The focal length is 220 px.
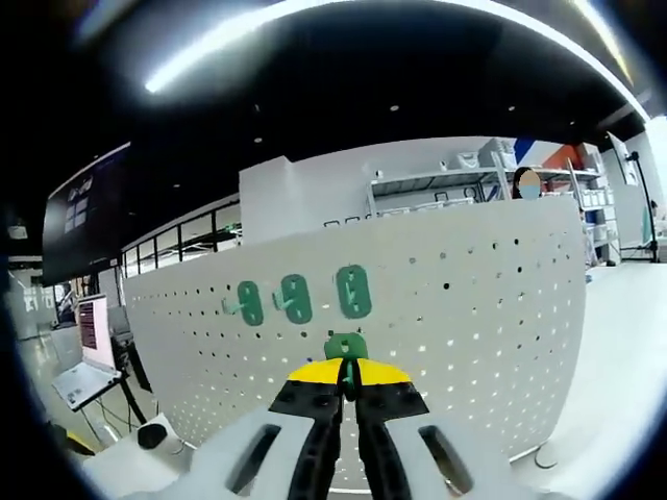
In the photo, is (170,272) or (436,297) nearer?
(436,297)

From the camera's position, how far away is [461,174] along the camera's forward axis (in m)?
2.055

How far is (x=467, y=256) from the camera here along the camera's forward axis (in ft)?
0.547

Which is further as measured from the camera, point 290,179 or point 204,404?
point 290,179

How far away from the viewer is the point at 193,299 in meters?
0.212

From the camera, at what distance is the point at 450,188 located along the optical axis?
2.554 meters

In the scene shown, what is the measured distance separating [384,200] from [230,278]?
256.2cm

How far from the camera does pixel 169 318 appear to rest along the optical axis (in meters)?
0.223

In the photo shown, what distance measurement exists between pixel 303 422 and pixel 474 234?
0.180 metres

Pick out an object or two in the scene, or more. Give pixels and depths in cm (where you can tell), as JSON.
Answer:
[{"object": "green plastic hook assembly", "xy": [345, 347]}, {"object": "white perforated mounting plate", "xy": [469, 311], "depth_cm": 16.6}]

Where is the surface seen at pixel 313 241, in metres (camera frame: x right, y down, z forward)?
(-0.029, -0.013, 0.187)

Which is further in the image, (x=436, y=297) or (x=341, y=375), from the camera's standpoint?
(x=436, y=297)

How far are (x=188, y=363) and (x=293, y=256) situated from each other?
228 mm

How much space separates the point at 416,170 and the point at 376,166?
1.679ft

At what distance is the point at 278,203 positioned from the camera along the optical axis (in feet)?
8.841

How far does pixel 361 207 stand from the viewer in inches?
105.06

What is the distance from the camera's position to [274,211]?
8.834 ft

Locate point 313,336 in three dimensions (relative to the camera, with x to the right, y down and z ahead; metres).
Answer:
(-0.030, 0.072, 0.188)
